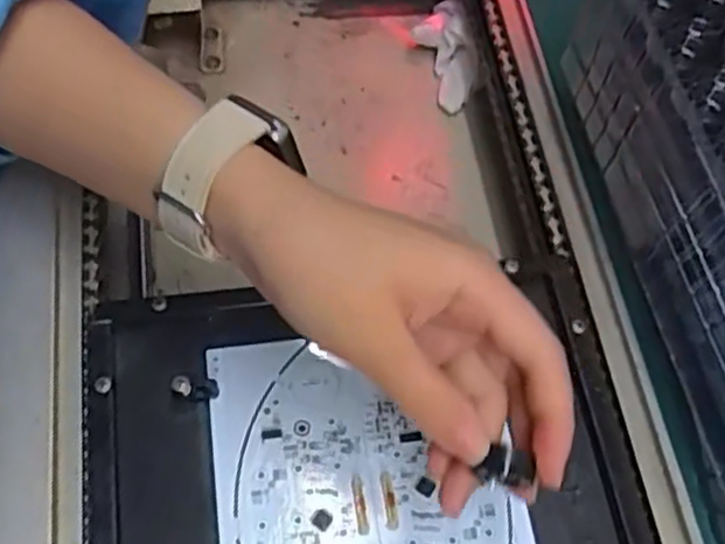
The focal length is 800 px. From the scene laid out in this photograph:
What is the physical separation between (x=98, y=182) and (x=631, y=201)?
239mm

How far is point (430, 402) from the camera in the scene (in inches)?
10.58

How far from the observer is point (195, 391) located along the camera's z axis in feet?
1.179

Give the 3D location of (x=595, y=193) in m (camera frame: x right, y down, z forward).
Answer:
(0.120, -0.041, 0.407)

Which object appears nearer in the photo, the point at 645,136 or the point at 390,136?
the point at 645,136

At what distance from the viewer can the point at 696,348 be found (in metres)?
0.338

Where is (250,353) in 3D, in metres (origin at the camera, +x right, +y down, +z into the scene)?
(-0.052, 0.038, 0.374)

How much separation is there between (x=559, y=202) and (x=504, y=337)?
0.578 feet

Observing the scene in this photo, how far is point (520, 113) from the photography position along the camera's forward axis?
46.2 cm

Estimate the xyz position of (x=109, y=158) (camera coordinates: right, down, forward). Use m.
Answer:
(-0.097, -0.044, 0.307)

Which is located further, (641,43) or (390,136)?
(390,136)

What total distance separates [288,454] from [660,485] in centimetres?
16.8

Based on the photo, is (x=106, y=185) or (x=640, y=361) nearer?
(x=106, y=185)

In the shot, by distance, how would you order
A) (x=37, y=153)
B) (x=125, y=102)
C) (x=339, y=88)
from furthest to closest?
(x=339, y=88), (x=37, y=153), (x=125, y=102)

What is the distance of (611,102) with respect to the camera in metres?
0.371

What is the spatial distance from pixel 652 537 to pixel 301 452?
160 millimetres

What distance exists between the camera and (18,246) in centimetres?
37.9

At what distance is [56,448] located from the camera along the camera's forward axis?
0.344 m

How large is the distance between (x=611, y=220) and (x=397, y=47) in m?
0.276

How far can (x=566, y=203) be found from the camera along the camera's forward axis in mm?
421

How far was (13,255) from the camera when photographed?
378 millimetres

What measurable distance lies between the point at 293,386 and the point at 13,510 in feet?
0.415

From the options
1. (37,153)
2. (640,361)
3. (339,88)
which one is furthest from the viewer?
(339,88)
